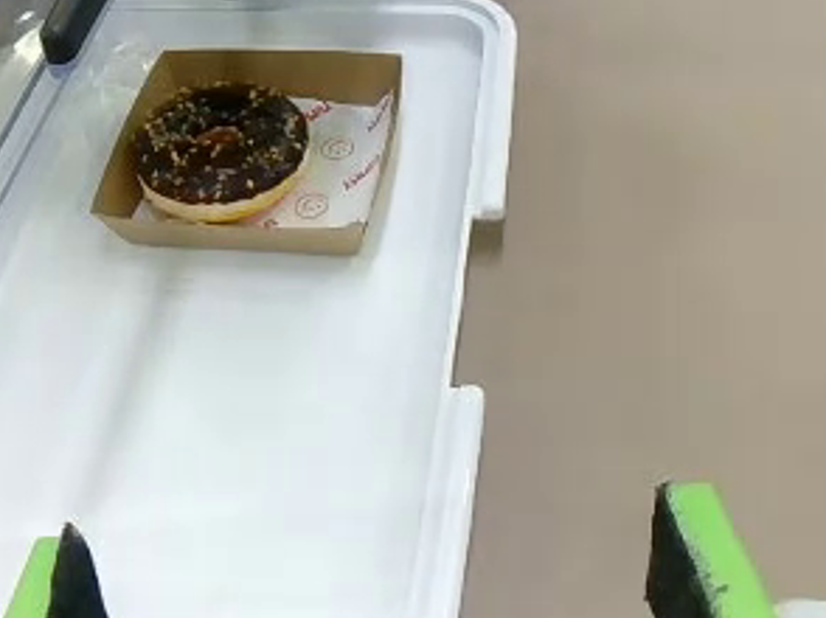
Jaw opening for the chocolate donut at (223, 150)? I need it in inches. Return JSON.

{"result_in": 3.6}

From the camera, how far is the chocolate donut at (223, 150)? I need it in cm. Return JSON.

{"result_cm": 52.4}

